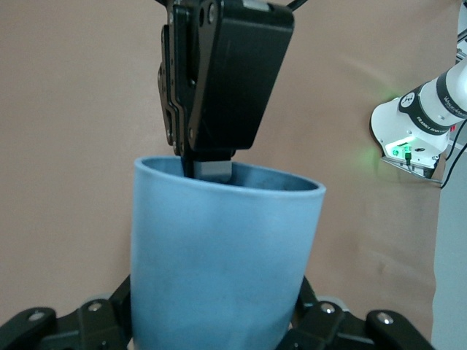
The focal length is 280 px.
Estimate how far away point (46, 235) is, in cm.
51.0
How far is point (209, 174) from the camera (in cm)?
13.9
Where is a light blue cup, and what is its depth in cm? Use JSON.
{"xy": [221, 251], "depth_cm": 9.2}
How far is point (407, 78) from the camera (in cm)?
84.5
